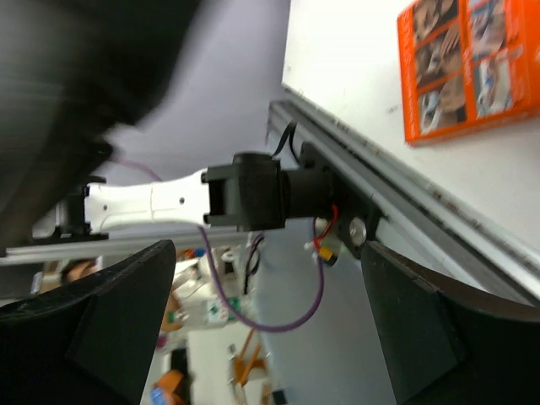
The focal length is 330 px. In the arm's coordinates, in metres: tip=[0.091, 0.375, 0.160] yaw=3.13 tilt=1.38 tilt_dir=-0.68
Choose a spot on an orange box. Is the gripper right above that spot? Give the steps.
Orange box: pixel (469, 52)
Spot straight below the gripper: (528, 221)
Gap right in the image ≈ -0.031 m
Gap up in the image ≈ 0.095 m
Image right, in the arm's axes = (cos(yaw), sin(yaw)) = (cos(3.13), sin(3.13)) = (-1.000, 0.012)
Image up, in the arm's axes = (-sin(yaw), cos(yaw)) = (-0.012, -1.000)
Move = gap right · image right + gap up · image up = -0.031 · (-1.000, 0.012) + 0.095 · (-0.012, -1.000) = (0.030, -0.095) m
New position = tip + move = (0.091, 0.375) + (0.030, -0.095) = (0.121, 0.280) m
Distance to move = √(0.030² + (-0.095)²) = 0.100 m
Lined up (within 0.02 m)? 0.100 ≥ 0.02, so no
